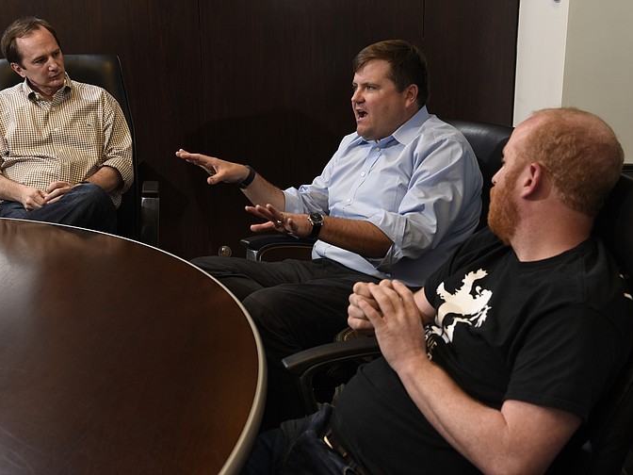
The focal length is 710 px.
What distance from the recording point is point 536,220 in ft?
3.92

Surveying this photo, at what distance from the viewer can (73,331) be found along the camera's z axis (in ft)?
4.02

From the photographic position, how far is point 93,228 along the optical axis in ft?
8.14

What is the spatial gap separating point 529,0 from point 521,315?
2.38 meters

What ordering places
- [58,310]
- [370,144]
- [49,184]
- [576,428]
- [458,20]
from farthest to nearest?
[458,20] > [49,184] > [370,144] > [58,310] > [576,428]

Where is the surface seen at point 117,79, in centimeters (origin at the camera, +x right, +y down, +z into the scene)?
(-78, -62, 279)

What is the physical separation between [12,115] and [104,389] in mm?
2074

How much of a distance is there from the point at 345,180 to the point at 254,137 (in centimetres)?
122

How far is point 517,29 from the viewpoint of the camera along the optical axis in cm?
330

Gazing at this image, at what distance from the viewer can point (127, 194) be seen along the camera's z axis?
9.28 feet

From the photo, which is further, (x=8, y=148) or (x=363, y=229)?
(x=8, y=148)

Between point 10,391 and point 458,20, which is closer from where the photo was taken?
point 10,391

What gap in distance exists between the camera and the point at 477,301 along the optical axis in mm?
1288

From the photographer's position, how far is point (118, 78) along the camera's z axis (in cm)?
279

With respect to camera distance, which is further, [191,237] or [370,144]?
[191,237]

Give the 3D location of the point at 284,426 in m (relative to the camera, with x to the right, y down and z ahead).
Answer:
(-0.06, 0.35, 1.33)

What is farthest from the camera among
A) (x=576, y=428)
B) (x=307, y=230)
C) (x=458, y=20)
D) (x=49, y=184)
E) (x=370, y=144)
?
(x=458, y=20)

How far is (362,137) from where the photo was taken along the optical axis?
7.60 ft

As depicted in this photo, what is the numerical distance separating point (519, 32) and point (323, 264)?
68.1 inches

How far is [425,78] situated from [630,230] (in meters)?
1.26

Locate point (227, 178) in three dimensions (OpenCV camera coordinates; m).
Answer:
(-0.29, -0.19, 2.30)

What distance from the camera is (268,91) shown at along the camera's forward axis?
3.42m

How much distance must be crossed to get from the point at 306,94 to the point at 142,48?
80 centimetres
